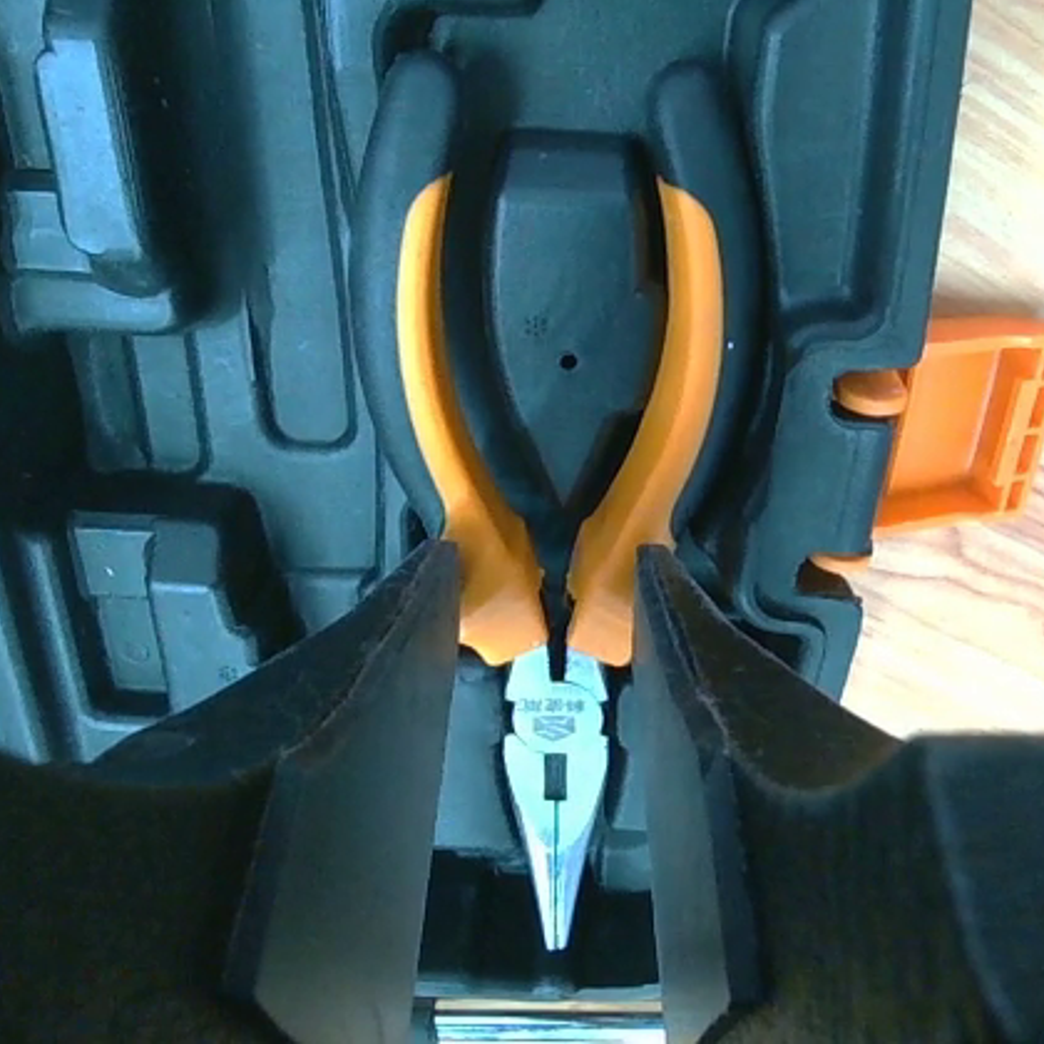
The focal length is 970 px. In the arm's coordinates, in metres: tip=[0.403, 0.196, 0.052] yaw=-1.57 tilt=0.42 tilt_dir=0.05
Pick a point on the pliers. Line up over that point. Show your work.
Pliers: pixel (558, 746)
Going straight down, the gripper lands at: (550, 523)
Offset right in the image ≈ 0.002 m
Offset up in the image ≈ -0.040 m
Image right, in the arm's axes = (cos(yaw), sin(yaw)) = (cos(-1.57), sin(-1.57)) = (0.001, -1.000)
Image up, in the arm's axes = (-sin(yaw), cos(yaw)) = (1.000, 0.001)
Move = offset right × image right + offset up × image up = 0.002 × (0.001, -1.000) + (-0.040) × (1.000, 0.001) = (-0.040, -0.002) m
New position = tip + move = (0.403, 0.196) + (-0.040, -0.002) = (0.363, 0.194) m
Length of the move = √((-0.040)² + (-0.002)²) = 0.040 m
Lined up already (within 0.02 m)? 0.040 ≥ 0.02, so no
